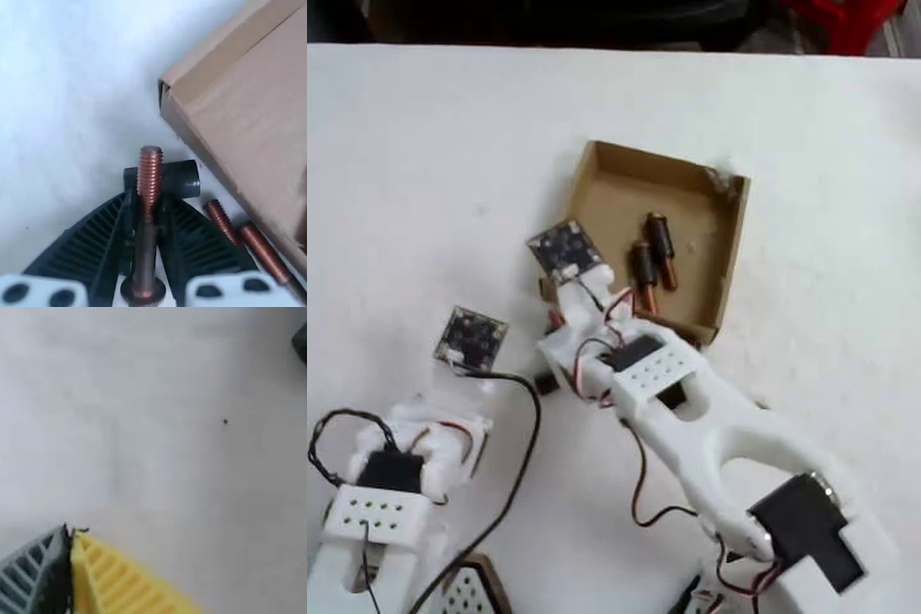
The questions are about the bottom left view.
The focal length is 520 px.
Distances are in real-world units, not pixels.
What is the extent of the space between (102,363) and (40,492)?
3.9cm

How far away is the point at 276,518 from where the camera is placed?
0.462 feet

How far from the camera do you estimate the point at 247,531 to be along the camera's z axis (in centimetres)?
14.0

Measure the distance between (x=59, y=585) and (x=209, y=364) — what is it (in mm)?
70

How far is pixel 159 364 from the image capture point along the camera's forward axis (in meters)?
0.141

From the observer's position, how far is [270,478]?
0.462ft

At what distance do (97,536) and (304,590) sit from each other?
0.181 ft

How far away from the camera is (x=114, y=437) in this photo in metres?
0.140

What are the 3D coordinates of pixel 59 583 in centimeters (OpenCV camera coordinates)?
(-2.0, 2.7, 11.2)

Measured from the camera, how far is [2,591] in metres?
0.103

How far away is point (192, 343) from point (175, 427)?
0.077 ft

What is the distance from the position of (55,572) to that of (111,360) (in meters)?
0.061

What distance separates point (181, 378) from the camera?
14.1cm

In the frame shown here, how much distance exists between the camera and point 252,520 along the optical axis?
0.141 meters

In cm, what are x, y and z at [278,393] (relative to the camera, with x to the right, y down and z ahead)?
(3.3, -1.8, 14.2)

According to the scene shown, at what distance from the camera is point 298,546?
0.460 ft

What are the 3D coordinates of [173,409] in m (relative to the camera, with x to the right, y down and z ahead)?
(0.005, -0.014, 0.141)

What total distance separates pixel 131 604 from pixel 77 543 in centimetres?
2.6
